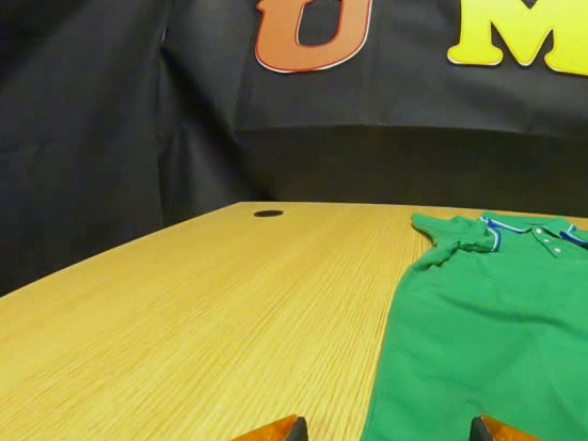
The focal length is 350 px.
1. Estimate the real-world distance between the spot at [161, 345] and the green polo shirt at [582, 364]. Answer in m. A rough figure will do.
approx 0.28 m
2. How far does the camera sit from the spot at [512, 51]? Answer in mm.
The camera is 504 mm from the spot at [512, 51].
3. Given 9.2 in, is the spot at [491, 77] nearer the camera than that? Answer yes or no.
No.
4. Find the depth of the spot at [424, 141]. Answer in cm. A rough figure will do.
About 62 cm.
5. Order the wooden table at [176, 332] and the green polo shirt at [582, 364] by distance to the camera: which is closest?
That's the green polo shirt.
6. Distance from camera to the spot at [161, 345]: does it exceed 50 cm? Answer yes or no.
No.
